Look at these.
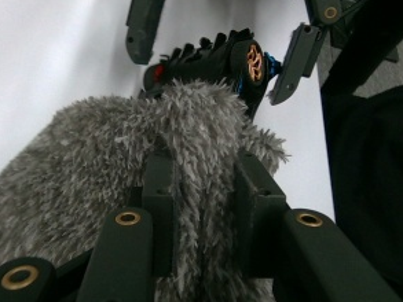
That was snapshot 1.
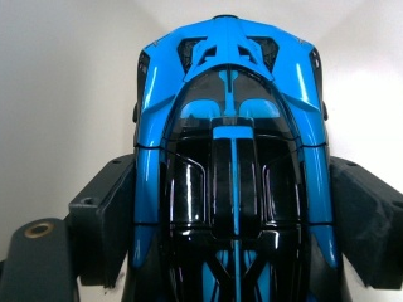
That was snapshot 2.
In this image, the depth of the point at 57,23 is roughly 23.9 centimeters.
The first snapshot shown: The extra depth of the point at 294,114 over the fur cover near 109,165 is 11.8 centimeters.
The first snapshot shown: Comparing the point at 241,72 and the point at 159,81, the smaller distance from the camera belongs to the point at 241,72.
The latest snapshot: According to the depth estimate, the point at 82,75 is 22.7 centimeters from the camera.
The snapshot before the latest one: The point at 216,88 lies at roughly 11.2 centimeters from the camera.
